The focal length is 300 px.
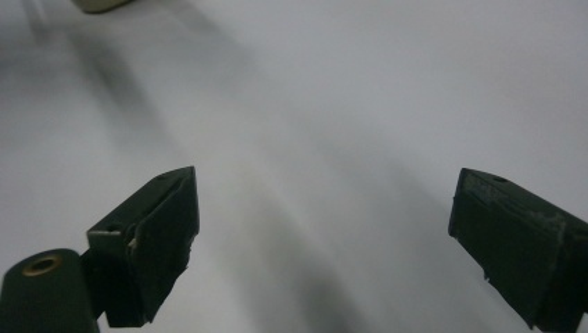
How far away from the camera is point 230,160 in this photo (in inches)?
7.56

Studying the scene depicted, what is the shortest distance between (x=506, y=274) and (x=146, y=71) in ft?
0.89

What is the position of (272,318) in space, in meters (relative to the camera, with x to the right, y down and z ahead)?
(-0.010, 0.071, 0.141)

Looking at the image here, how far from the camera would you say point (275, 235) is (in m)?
0.16

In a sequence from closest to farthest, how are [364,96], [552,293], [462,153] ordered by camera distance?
[552,293] → [462,153] → [364,96]

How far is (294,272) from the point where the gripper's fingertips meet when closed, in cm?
6.0

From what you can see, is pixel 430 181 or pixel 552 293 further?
pixel 430 181

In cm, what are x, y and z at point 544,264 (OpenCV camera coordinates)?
(5.3, 2.0, 6.3)

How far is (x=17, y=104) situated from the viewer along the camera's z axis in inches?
9.65

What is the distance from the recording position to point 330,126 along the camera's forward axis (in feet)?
0.65

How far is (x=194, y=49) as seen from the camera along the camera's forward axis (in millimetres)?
259

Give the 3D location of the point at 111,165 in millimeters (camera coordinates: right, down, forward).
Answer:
(-121, -1, 200)

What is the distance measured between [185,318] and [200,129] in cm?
11.9

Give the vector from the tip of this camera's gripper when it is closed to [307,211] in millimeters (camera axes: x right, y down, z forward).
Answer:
(-1, 16, 56)

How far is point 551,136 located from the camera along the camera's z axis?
0.17m

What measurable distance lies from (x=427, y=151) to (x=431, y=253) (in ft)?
0.20

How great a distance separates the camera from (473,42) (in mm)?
227

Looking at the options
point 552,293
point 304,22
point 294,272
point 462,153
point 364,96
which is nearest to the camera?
point 552,293

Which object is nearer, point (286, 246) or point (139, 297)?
point (139, 297)

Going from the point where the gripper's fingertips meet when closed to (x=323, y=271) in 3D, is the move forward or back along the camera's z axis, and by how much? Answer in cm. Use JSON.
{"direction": "forward", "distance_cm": 3.7}

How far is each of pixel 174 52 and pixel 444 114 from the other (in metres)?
0.22

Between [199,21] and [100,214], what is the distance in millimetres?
196

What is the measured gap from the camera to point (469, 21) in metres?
0.24

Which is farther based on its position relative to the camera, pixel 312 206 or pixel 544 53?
pixel 544 53

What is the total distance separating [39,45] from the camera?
290mm

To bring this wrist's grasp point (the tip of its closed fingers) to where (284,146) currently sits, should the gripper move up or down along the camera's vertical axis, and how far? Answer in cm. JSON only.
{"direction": "up", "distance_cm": 2.2}

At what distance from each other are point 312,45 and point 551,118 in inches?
6.69
